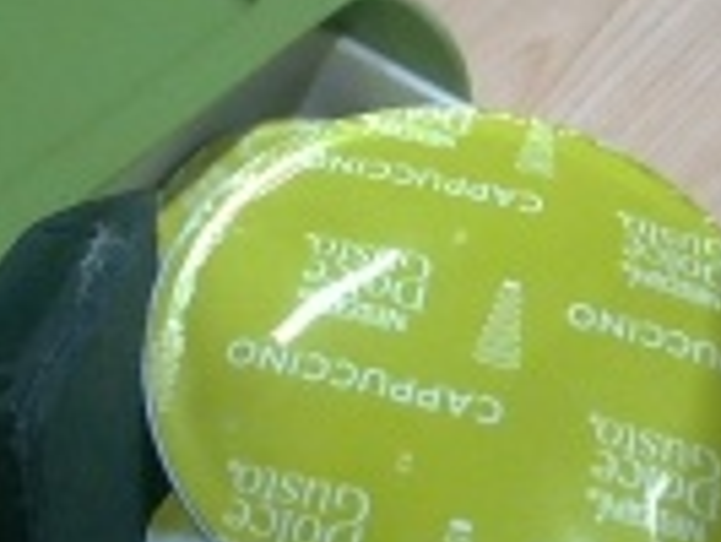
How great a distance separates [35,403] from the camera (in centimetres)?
7.2

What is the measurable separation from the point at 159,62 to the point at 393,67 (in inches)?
1.41

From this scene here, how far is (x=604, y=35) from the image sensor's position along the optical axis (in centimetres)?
35.6

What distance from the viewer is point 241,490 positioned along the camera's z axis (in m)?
0.09

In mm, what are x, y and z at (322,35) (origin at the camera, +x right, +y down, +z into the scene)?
(-6, -36, 181)

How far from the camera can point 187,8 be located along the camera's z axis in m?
0.18

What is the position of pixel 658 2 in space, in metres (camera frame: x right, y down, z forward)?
(0.093, -0.084, 0.365)

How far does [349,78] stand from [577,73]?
177mm

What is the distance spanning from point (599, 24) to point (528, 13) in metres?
0.02

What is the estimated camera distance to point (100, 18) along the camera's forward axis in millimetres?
176

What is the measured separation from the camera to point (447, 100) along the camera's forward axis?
0.18 meters

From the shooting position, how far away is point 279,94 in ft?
0.61

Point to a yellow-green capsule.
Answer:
(468,392)

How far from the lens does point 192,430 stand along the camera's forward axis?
89 millimetres

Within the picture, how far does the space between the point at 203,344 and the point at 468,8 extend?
0.29m
